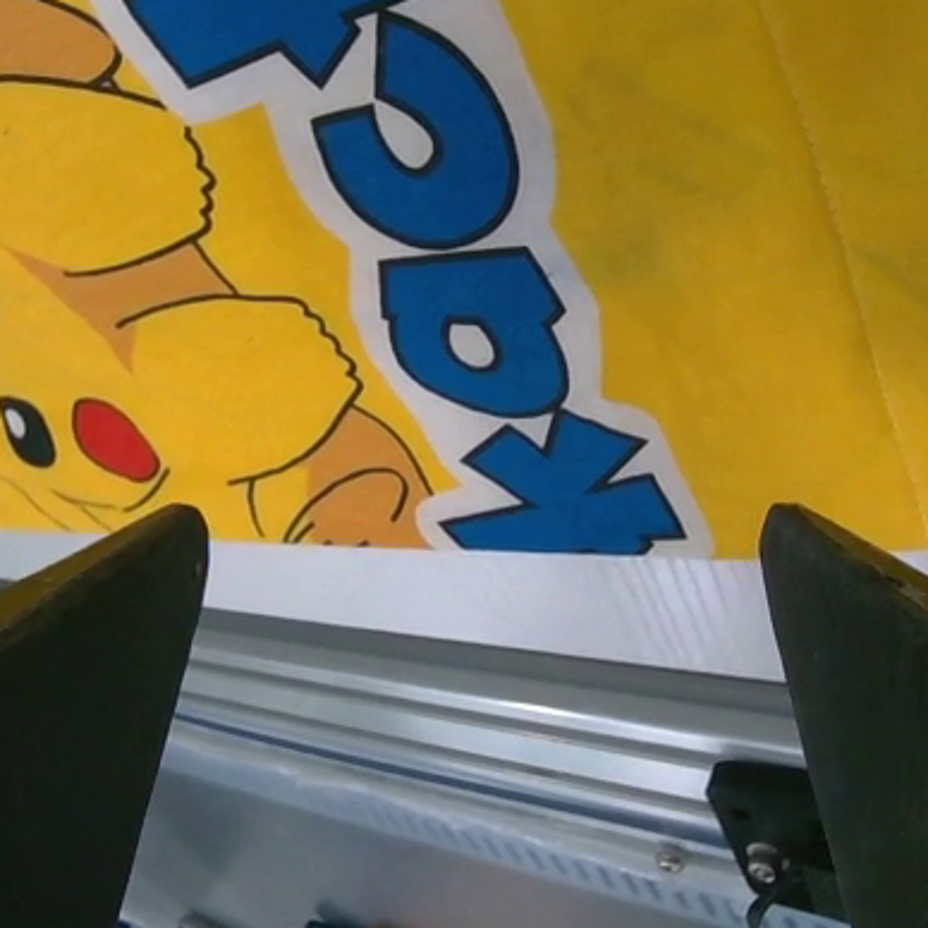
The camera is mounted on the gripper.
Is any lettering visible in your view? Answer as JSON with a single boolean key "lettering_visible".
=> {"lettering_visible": true}
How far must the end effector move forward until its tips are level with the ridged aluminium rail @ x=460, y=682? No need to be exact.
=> 54 mm
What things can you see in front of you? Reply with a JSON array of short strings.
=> ["yellow sheet with a cartoon character and blue letters", "white surface edge", "silver metal rail", "black bracket", "screws", "two dark gripper fingers"]
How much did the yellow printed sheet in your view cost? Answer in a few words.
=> Can't tell from a photo.
